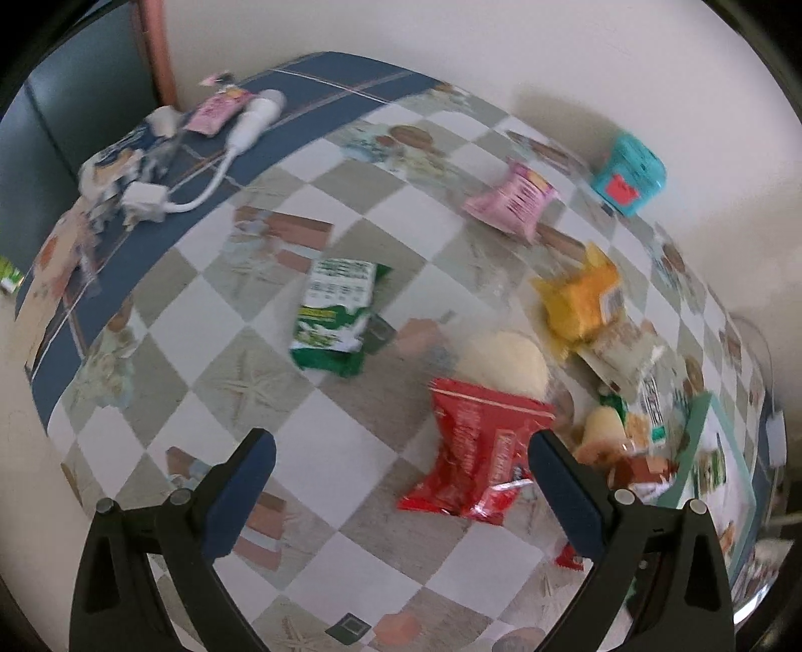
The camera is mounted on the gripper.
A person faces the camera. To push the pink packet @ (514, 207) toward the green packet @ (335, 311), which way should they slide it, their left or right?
Right.
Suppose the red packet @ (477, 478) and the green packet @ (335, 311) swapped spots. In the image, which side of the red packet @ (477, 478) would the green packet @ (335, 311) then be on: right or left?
Right.
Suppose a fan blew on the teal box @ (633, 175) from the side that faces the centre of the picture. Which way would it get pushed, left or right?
Right.
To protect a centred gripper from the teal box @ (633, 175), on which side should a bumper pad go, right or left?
Right.
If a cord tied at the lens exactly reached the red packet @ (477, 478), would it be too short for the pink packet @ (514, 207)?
Yes.
